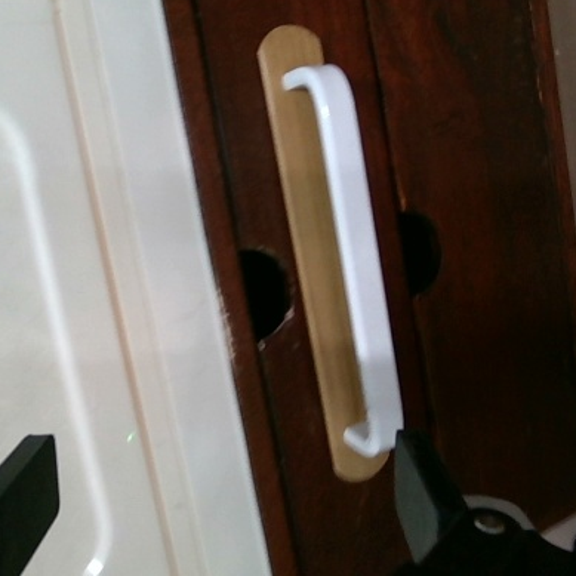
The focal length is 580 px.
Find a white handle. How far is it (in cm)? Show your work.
Position in the image: (370, 436)
Edges: (314, 66), (380, 453)
Apparent size = sqrt((380 - 314)**2 + (453 - 66)**2) = 393 px
Real size ~ 16.0 cm
Distance = focal length * real size / apparent size = 580 * 16.0 / 393 = 23.6 cm
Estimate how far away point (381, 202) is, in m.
0.26
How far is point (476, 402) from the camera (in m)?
0.29
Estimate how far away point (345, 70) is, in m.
0.26
